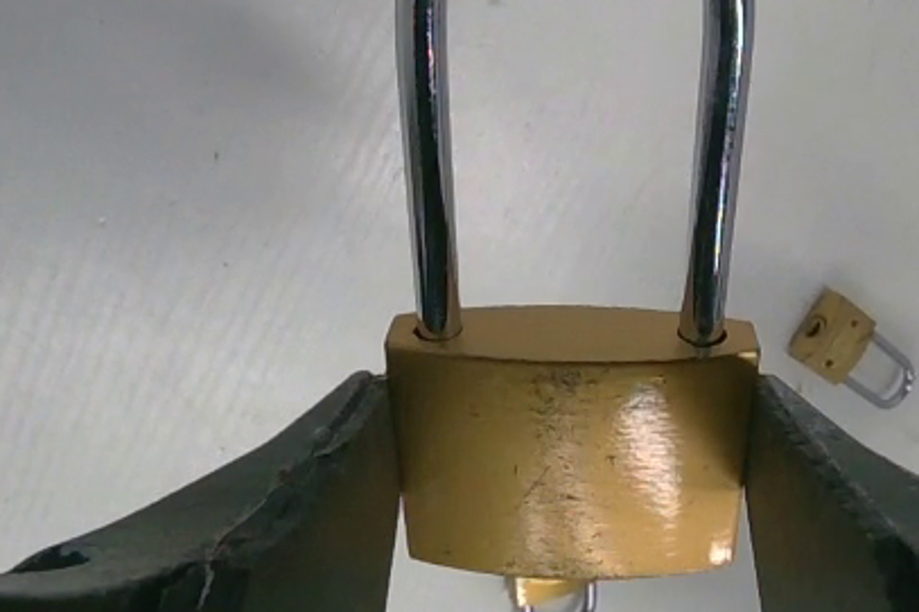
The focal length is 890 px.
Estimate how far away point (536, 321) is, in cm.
14.2
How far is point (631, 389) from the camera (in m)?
0.133
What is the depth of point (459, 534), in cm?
14.6
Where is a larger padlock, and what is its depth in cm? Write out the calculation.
Pixel: (572, 434)
Edge pixels: (409, 199), (734, 199)
Size in the image = 734 - 409 = 325 px
True size: about 4.5 cm
Depth = focal length * true size / size in the image = 890 * 4.5 / 325 = 12.3 cm
